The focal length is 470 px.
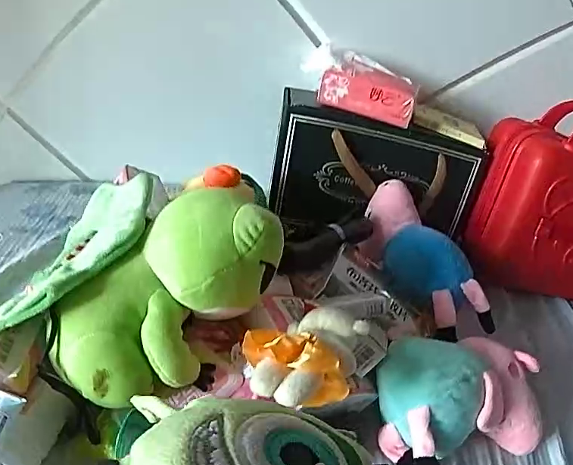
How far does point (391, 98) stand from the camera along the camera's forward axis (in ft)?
1.80

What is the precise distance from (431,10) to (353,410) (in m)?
0.58

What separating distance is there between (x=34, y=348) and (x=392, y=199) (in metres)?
0.43

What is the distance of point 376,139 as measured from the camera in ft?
1.92

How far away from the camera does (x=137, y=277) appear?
0.32 m

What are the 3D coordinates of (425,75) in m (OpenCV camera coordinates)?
(0.216, -0.253, 0.679)

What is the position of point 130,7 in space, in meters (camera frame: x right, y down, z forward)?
(-0.208, -0.340, 0.594)

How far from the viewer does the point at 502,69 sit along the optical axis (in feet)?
2.20

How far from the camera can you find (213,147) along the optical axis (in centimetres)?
72.2

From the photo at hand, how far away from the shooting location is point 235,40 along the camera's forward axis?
63.8cm

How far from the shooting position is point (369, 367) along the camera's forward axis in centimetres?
36.6

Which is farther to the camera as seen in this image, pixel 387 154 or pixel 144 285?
pixel 387 154

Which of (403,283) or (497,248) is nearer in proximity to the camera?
(403,283)

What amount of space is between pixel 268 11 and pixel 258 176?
0.27 m

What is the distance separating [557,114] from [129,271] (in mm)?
610

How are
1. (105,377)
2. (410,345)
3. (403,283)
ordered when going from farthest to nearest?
(403,283), (410,345), (105,377)

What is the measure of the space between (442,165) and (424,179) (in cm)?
3.3

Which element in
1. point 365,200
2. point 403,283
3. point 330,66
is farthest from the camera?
point 365,200

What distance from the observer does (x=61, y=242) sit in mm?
552

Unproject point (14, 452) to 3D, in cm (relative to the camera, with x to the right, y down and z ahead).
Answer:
(-20.4, 15.5, 27.5)

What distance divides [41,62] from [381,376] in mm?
644

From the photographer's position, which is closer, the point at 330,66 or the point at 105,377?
the point at 105,377

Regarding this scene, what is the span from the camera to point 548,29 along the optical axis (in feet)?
2.07
